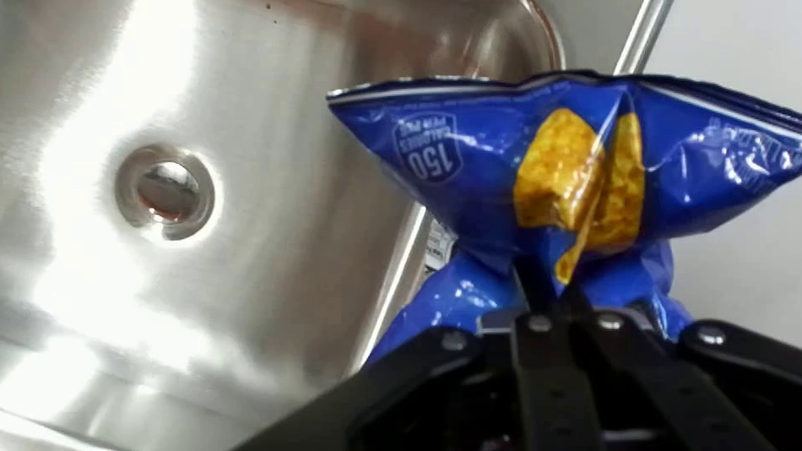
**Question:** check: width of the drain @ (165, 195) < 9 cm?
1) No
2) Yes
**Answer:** 2

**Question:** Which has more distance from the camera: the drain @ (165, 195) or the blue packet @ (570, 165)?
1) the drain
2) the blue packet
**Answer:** 1

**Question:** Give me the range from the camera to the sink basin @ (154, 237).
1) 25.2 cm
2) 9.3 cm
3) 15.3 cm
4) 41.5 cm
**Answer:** 4

